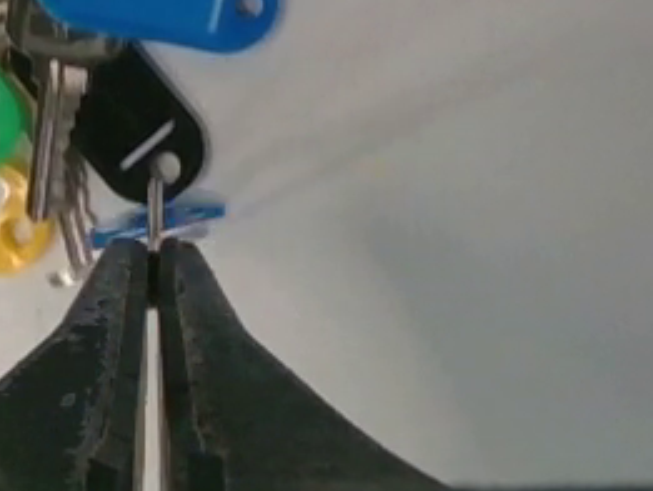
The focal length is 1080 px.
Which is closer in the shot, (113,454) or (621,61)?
(113,454)

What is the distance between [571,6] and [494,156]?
0.105 ft

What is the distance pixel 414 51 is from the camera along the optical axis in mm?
210

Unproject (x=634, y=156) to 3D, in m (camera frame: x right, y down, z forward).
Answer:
(0.056, -0.017, 0.208)

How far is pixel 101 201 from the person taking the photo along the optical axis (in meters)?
0.212

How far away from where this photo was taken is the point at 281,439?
8.3 cm

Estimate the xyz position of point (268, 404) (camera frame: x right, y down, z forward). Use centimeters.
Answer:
(-0.5, 1.3, 9.1)

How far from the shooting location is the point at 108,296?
0.116 metres

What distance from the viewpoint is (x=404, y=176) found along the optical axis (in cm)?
21.0

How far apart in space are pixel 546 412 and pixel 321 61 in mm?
77

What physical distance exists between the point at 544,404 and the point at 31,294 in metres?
0.100

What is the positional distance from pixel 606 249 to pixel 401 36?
0.055 metres

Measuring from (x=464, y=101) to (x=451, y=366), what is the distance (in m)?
0.050

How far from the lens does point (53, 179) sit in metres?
0.207

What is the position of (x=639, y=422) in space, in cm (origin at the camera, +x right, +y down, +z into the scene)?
(5.5, 3.1, 20.8)

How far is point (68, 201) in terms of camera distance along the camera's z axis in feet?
0.691

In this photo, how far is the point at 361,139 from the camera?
210 millimetres

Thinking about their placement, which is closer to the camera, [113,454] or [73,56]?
[113,454]

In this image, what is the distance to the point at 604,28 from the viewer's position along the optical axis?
209 millimetres
